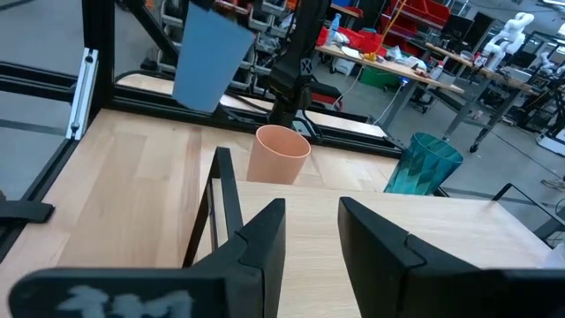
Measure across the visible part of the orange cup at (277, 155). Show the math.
True size ~ 7.1 cm
Edge pixels: (251, 150), (304, 162)
Apparent size = sqrt((304 - 251)**2 + (162 - 150)**2) = 54 px
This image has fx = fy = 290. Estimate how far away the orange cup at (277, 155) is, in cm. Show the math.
Distance = focal length * true size / apparent size = 290 * 7.1 / 54 = 38.1 cm
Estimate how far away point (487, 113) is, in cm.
377.8
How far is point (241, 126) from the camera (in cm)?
60.8
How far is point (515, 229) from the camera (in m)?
0.355
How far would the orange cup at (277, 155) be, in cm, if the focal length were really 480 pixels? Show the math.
Distance = focal length * true size / apparent size = 480 * 7.1 / 54 = 63.1 cm
